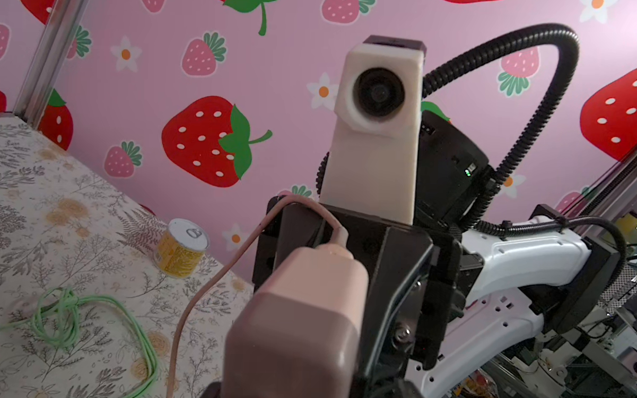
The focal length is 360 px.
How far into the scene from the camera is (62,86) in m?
0.715

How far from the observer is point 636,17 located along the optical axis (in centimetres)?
59.5

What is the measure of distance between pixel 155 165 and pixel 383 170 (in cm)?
68.1

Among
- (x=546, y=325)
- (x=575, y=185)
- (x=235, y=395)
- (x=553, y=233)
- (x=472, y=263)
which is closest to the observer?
(x=235, y=395)

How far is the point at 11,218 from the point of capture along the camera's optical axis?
0.484 metres

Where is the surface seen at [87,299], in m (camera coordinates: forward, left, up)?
(0.449, 0.294, -0.120)

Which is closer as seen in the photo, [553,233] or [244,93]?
[553,233]

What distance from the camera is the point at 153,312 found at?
511 millimetres

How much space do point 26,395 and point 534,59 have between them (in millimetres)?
826

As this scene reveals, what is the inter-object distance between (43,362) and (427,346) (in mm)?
402

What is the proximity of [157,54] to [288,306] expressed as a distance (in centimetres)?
73.2

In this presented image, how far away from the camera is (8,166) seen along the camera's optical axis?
55.5cm

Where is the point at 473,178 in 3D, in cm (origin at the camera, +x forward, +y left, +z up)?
(23.3, -10.1, 1.2)

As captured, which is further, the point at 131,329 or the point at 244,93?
the point at 244,93

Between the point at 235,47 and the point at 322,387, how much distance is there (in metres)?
0.683

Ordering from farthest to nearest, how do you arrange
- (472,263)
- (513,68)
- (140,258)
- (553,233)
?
1. (513,68)
2. (140,258)
3. (553,233)
4. (472,263)

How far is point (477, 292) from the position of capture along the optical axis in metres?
0.364

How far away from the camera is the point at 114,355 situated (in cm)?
42.4

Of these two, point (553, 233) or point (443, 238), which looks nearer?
point (443, 238)

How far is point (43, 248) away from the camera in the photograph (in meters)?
0.477

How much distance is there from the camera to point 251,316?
7.6 centimetres

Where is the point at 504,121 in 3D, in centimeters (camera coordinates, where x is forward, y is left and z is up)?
(65.9, -34.2, 13.2)

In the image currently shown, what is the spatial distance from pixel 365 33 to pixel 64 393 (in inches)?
25.17
